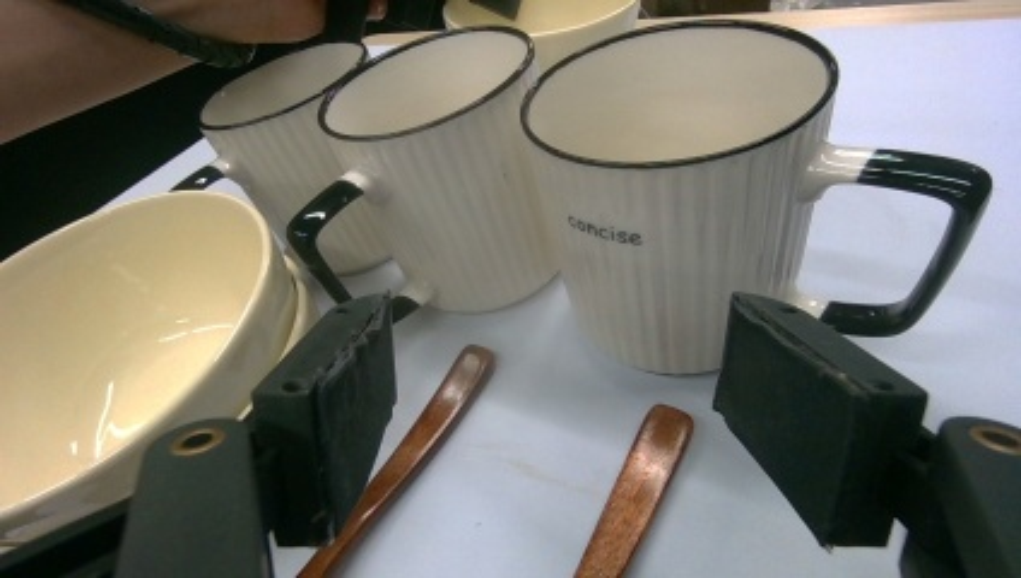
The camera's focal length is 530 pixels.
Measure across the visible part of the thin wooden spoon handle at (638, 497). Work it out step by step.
True size: about 1.3 cm
Edge pixels: (615, 487), (657, 506)
Size in the image = sqrt((657 - 615)^2 + (506 - 487)^2) = 46 px
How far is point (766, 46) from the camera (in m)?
0.164
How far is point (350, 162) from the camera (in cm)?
18.7
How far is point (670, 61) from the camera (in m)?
0.186
